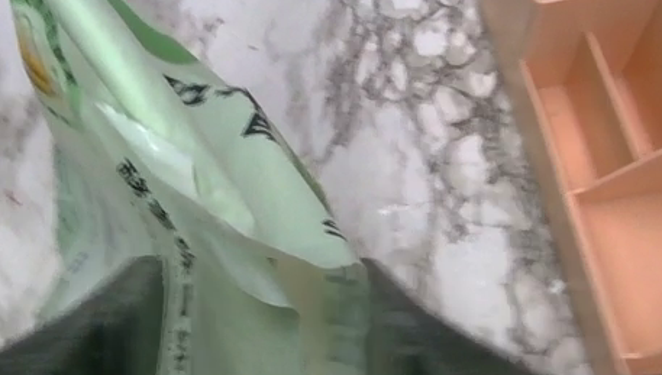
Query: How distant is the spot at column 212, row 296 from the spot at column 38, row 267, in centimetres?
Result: roughly 27.0 centimetres
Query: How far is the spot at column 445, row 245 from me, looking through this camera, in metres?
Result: roughly 0.354 metres
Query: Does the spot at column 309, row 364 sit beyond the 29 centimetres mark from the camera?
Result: no
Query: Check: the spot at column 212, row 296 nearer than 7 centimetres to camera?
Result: no
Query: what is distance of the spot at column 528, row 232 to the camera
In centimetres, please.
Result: roughly 35.2 centimetres
